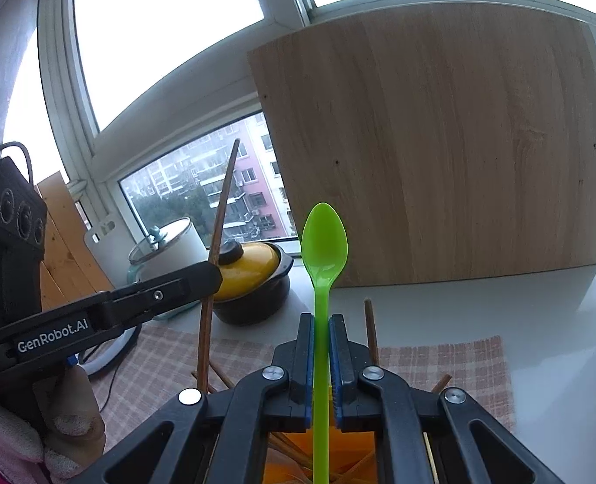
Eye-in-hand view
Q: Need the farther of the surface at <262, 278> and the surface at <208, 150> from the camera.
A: The surface at <208, 150>.
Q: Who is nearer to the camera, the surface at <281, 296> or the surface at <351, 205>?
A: The surface at <351, 205>.
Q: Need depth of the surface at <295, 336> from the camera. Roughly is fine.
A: 39 centimeters.
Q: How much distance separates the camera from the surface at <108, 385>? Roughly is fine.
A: 38 centimeters.
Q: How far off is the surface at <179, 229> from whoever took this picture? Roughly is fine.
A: 53 centimeters.
